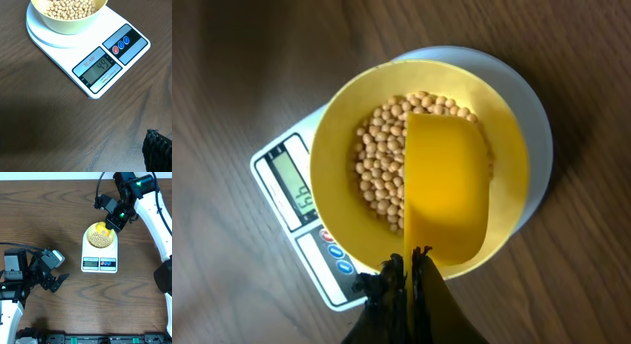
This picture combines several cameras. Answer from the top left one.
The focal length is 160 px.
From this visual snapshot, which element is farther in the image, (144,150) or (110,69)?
(110,69)

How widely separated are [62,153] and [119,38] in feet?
0.691

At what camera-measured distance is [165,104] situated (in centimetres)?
26.0

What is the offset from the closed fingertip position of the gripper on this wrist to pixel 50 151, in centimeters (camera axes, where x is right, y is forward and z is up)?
(-4.2, 12.4, -6.0)

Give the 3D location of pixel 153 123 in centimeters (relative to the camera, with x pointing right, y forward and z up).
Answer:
(10.3, 24.7, -5.8)

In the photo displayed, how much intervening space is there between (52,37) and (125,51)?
12.6 centimetres

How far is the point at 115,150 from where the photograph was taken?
0.228 metres

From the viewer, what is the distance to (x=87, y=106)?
0.248m

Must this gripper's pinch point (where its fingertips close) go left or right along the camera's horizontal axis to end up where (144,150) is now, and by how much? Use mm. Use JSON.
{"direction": "right", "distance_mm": 46}

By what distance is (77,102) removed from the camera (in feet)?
0.818

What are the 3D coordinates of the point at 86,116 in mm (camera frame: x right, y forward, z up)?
(0, 242, -48)

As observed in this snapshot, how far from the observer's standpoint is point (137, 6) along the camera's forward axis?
338 millimetres

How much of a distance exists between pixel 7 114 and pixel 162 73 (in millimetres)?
268

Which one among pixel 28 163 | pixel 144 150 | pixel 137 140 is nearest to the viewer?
pixel 144 150

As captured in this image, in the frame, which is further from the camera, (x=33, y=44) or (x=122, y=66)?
(x=33, y=44)

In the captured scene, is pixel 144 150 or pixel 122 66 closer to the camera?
pixel 144 150

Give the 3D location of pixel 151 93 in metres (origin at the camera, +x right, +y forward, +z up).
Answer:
(0.107, 0.265, -0.013)

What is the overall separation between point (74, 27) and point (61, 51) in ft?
0.153

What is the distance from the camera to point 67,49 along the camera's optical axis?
25.8cm

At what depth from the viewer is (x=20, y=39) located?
0.940 feet

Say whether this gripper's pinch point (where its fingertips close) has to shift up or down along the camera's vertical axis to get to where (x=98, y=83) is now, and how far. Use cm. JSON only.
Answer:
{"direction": "up", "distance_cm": 3.7}

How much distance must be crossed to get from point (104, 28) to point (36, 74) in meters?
0.144

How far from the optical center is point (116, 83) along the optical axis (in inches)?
10.52

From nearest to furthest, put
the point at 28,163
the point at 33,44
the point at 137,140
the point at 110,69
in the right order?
the point at 28,163, the point at 137,140, the point at 110,69, the point at 33,44

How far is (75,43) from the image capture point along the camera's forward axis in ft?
0.839

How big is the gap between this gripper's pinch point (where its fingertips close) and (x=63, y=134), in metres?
0.142

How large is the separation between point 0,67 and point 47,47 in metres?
0.093
